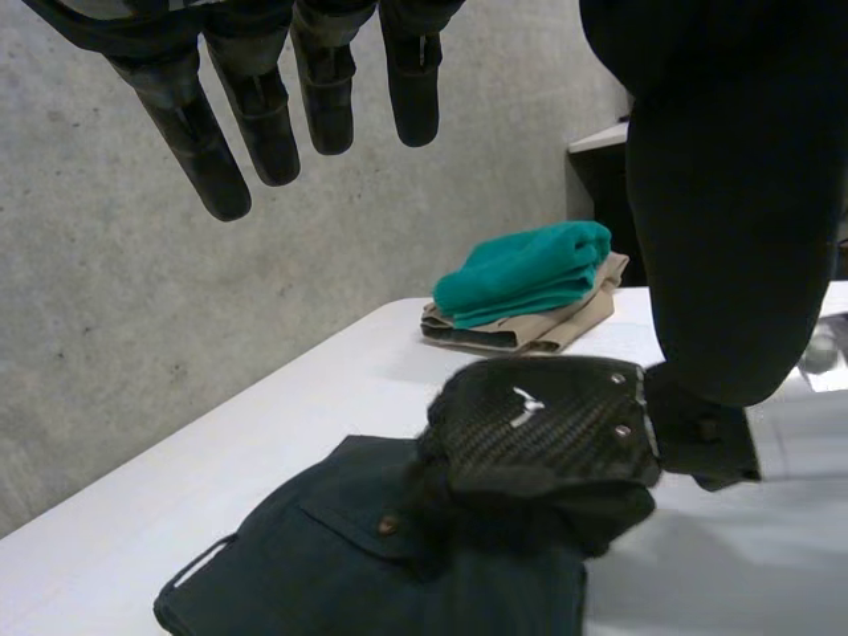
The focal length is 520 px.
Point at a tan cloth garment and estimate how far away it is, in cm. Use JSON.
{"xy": [546, 331], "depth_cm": 62.0}
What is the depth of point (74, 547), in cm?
49.0
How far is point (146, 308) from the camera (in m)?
0.661
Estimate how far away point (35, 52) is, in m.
0.568
